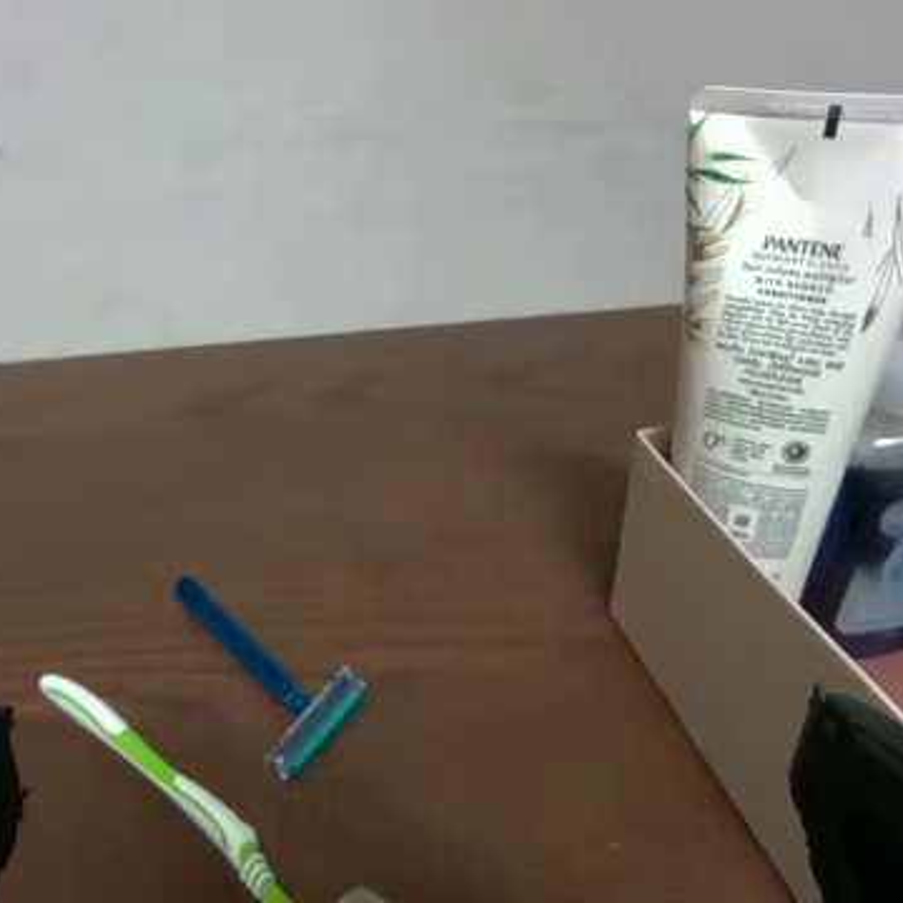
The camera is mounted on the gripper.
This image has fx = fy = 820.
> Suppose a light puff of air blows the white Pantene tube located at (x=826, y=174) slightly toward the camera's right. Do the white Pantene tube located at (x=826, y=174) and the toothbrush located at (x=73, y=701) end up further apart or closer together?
further apart
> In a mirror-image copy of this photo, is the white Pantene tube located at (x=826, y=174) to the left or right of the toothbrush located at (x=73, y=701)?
left
